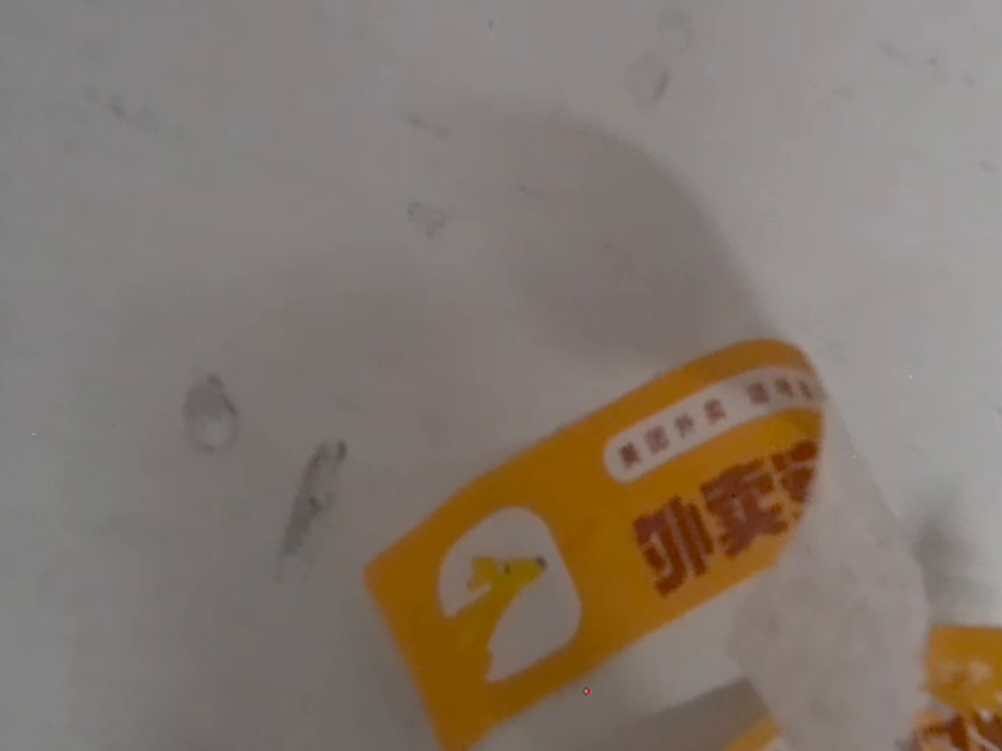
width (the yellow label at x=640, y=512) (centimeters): 2
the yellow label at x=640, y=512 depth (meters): 0.09
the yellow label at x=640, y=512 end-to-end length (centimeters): 4
